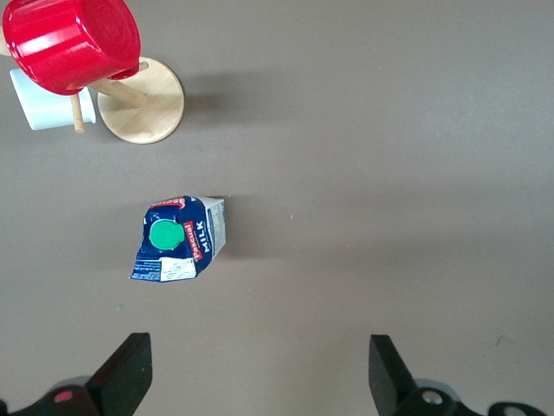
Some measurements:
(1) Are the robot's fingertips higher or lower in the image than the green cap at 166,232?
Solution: lower
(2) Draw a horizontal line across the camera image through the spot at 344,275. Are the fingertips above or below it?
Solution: below
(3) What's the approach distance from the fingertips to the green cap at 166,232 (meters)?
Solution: 0.239 m
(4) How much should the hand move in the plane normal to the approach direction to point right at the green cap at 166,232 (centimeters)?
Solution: left 11.4 cm, up 2.2 cm
